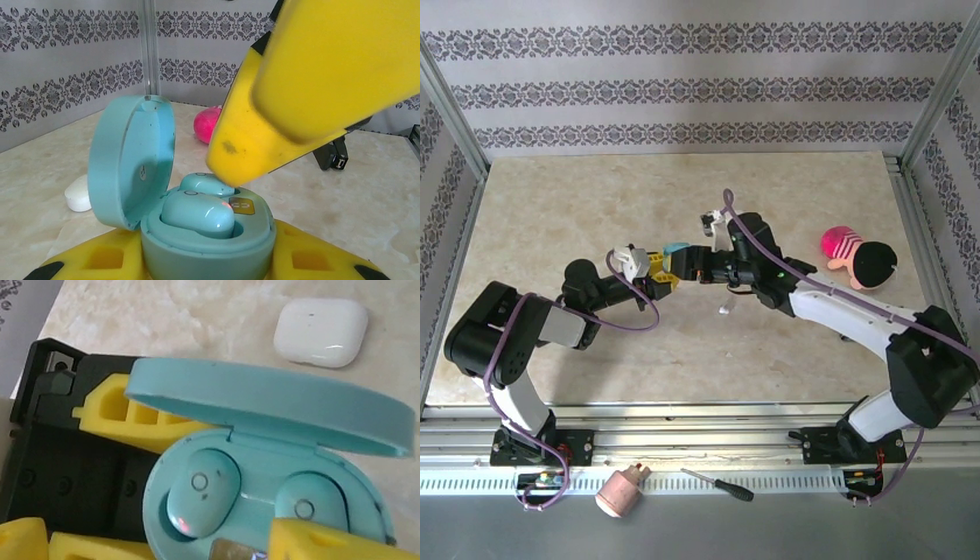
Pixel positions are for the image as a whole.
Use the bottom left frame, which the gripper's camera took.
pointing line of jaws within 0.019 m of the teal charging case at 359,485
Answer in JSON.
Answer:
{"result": false}
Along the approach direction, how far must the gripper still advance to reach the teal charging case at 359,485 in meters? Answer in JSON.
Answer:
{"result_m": 0.006}
